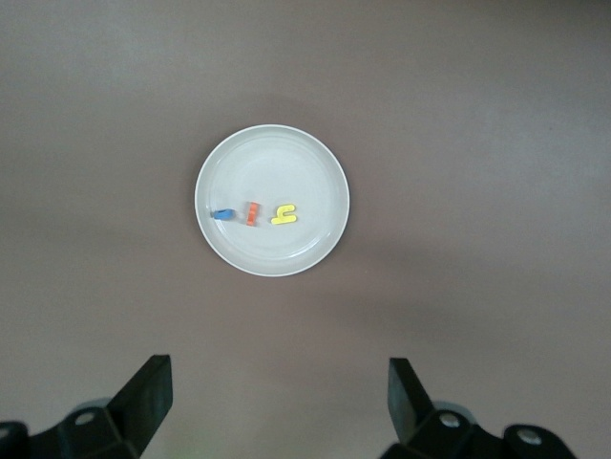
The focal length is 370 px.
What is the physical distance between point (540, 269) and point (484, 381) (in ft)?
0.65

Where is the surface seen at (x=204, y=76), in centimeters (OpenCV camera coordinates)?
(-12.9, -19.2, 45.9)

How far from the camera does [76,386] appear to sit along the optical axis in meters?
0.56

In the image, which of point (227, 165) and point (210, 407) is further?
point (210, 407)

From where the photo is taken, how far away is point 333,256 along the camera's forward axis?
0.53 metres

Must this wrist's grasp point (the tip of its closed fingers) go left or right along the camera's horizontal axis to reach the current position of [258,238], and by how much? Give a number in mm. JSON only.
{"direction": "left", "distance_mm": 57}

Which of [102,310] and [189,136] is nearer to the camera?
[189,136]

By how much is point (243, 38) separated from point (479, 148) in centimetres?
33.9

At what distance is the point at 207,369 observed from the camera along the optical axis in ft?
1.83

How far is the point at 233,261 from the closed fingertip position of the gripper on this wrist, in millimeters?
347

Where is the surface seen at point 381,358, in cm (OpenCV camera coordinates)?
(11.3, 19.5, 56.7)

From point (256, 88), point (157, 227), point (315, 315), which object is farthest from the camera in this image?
point (315, 315)

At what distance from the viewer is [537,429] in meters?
0.10

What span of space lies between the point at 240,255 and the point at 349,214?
0.16 metres

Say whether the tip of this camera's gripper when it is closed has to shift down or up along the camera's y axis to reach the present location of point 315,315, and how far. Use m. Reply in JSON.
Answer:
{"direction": "down", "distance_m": 0.064}

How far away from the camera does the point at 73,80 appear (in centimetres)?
45.3

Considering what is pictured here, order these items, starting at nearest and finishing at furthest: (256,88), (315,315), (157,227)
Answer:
(256,88), (157,227), (315,315)

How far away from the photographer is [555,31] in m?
0.47

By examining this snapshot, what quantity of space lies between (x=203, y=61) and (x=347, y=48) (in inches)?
7.04

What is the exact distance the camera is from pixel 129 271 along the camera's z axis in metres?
0.52

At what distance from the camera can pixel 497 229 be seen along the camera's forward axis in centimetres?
52.7

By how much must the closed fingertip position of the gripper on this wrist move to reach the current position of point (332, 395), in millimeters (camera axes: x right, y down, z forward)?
(50, 199, 415)

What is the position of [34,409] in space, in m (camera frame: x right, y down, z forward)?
(-0.419, 0.274, 0.562)

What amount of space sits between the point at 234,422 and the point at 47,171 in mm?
454

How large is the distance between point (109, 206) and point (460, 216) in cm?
48.3

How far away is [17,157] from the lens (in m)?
0.47

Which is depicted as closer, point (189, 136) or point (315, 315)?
point (189, 136)
